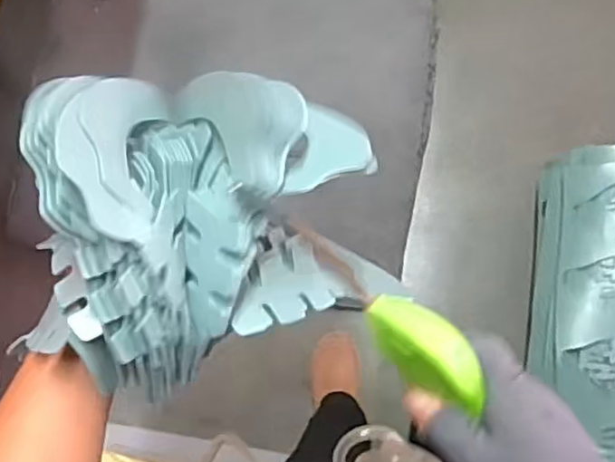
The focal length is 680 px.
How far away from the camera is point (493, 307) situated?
52.14 inches

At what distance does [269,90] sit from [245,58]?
92.6 centimetres

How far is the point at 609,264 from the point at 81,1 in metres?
1.14

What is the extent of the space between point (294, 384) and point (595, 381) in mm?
564

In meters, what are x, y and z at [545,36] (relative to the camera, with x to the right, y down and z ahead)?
(0.447, -0.374, 1.407)

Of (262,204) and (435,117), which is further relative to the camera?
(435,117)

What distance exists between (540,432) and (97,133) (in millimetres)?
270

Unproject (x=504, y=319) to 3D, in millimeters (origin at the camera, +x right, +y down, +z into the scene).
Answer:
(354, 166, 1321)

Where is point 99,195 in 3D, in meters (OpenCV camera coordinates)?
(-0.106, -0.018, 0.329)

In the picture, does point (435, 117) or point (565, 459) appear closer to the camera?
point (565, 459)

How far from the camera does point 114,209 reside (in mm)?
335

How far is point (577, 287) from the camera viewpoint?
3.605ft

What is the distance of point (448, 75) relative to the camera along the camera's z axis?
53.22 inches

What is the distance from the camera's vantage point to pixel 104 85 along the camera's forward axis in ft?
1.17

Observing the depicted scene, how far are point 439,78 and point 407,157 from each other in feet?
0.58

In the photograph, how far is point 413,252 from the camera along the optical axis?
130.8 cm

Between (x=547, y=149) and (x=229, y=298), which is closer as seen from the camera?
(x=229, y=298)

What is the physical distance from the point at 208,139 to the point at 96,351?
0.14 metres

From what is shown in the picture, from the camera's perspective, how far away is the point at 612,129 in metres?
1.42

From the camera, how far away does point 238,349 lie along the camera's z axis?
1387 millimetres

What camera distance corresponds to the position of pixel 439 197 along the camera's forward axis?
132.7 cm
